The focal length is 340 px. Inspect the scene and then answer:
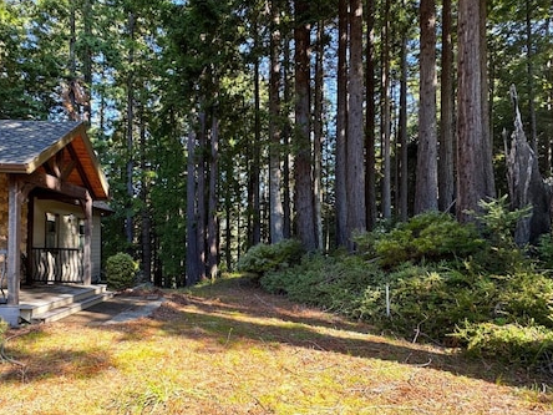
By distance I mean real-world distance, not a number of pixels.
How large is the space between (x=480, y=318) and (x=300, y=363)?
266 centimetres

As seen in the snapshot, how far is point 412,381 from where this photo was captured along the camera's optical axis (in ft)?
10.9

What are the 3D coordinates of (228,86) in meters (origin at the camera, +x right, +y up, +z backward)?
(-2.33, 5.45, -16.39)

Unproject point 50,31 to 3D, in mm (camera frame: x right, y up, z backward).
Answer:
(-11058, 8435, -16590)

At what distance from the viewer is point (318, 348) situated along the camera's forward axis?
171 inches

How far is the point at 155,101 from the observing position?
731 inches

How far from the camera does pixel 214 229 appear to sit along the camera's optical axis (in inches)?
583

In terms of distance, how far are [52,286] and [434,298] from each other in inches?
351

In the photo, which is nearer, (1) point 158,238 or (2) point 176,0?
(2) point 176,0

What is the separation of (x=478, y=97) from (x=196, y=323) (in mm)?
7401

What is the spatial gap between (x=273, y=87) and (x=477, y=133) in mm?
6861

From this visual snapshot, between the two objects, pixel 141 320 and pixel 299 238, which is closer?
pixel 141 320

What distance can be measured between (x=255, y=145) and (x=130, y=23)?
9430mm

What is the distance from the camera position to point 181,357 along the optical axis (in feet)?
12.5

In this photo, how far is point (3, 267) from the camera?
6.16m

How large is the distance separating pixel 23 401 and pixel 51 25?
19510 mm

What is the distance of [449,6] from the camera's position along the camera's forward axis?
40.7 ft

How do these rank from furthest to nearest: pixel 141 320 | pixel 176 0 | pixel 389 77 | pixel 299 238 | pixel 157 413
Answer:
pixel 389 77, pixel 176 0, pixel 299 238, pixel 141 320, pixel 157 413

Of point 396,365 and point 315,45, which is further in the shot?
point 315,45

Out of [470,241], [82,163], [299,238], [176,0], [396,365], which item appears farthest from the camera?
[176,0]

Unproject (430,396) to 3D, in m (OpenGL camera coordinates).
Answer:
(1.31, -1.65, -2.98)

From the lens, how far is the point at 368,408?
2709 millimetres

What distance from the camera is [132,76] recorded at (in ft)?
54.3
